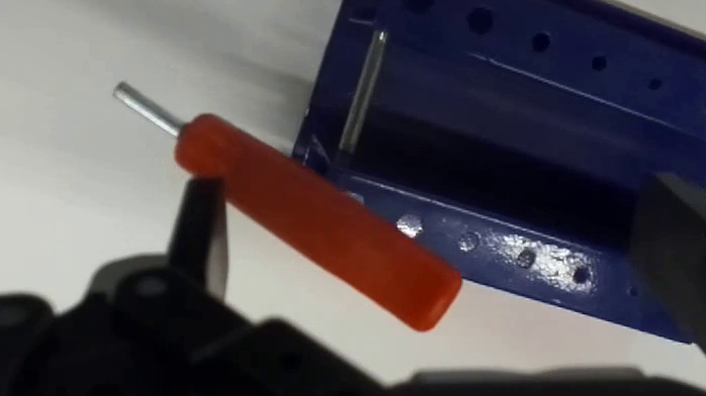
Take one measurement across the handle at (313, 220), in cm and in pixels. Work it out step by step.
Physical span ≈ 1.8 cm
Edge pixels: (295, 248), (335, 187)
Span in pixels = sqrt((335 - 295)^2 + (248 - 187)^2) = 73 px
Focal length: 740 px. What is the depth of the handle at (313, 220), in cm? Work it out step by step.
Depth = focal length * physical span / span in pixels = 740 * 1.8 / 73 = 18.2 cm
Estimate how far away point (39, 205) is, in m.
0.350
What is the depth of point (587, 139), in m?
0.332
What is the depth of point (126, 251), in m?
0.357
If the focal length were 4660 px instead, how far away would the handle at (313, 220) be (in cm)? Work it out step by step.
Depth = focal length * physical span / span in pixels = 4660 * 1.8 / 73 = 114.9 cm
